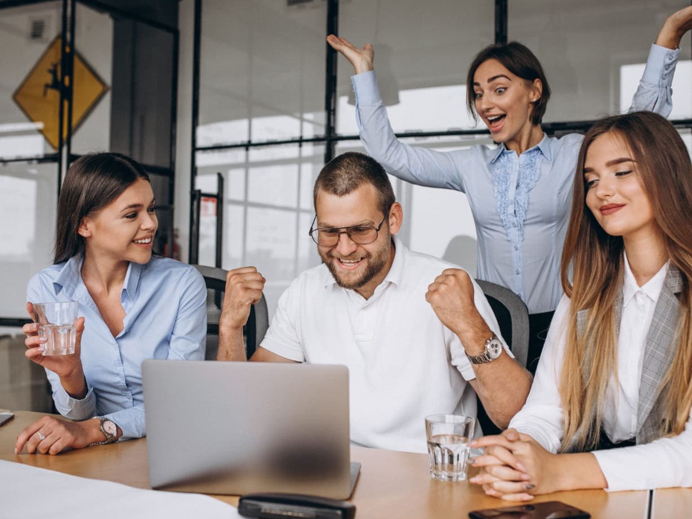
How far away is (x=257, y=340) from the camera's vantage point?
2.03m

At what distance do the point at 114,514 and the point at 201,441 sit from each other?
6.2 inches

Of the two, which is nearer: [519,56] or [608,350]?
[608,350]

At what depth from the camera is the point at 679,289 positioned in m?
1.40

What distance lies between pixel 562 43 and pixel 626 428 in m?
3.02

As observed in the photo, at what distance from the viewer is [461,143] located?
164 inches

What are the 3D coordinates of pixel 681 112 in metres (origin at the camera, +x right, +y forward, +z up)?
(1.80, 3.66, 0.79)

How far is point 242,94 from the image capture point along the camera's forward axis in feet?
15.9

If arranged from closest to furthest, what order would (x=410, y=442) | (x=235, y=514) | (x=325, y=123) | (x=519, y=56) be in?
(x=235, y=514)
(x=410, y=442)
(x=519, y=56)
(x=325, y=123)

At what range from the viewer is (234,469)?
1051mm

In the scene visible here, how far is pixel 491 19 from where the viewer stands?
4.11 metres

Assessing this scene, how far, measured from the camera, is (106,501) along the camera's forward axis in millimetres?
1024

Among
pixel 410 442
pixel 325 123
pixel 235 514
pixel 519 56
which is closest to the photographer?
pixel 235 514

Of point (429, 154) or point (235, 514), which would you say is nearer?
point (235, 514)

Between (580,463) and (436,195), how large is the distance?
3.13 m

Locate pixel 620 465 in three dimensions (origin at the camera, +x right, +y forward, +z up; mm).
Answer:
(447, 1111, -337)

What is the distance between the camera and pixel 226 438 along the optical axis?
1.04 m

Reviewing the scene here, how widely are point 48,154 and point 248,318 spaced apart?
11.3 feet

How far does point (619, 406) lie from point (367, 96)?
155cm

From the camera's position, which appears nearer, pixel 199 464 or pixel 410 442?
pixel 199 464

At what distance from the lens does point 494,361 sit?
152 centimetres

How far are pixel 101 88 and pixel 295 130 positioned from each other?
152 cm

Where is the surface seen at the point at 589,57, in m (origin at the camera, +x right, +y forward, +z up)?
(1.38, 3.85, 1.15)
